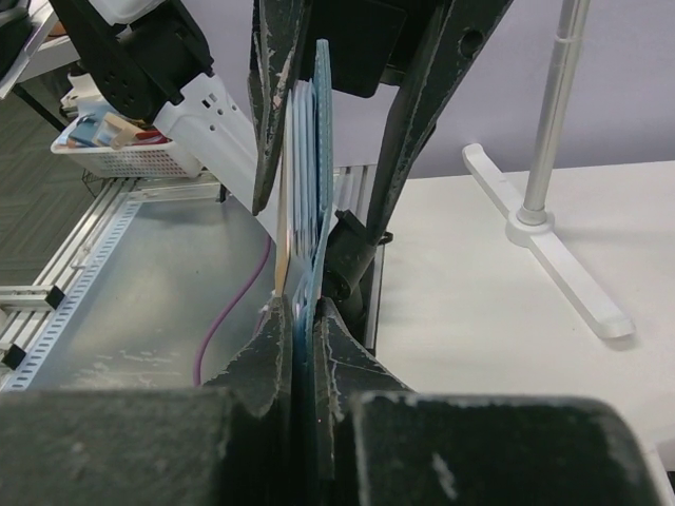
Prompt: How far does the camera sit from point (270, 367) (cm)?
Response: around 8.8 centimetres

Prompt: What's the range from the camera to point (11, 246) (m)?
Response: around 2.228 metres

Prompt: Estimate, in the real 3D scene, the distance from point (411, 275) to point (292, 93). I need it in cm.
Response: around 47.3 centimetres

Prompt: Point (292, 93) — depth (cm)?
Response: around 15.5 centimetres

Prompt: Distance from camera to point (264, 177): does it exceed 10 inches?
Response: no

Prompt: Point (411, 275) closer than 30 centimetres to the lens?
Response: no

